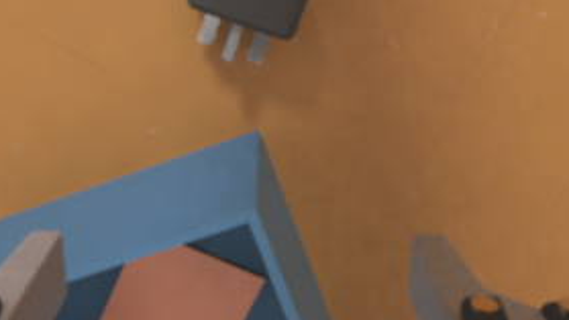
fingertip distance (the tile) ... 17.5 cm
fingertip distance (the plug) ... 12.5 cm
